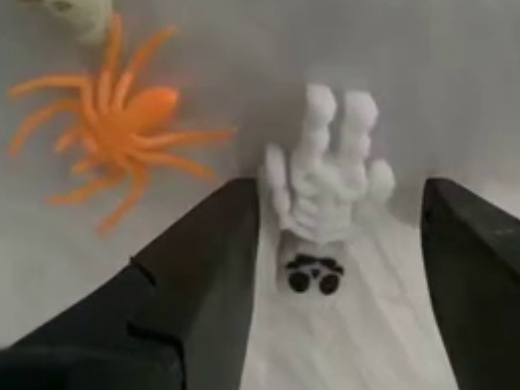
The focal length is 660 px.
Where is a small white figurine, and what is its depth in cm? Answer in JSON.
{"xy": [328, 189], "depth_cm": 11.0}
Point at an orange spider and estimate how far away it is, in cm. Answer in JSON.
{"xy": [115, 125], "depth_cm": 11.0}
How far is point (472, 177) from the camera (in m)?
0.115
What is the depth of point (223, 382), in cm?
7.8
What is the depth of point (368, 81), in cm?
10.9
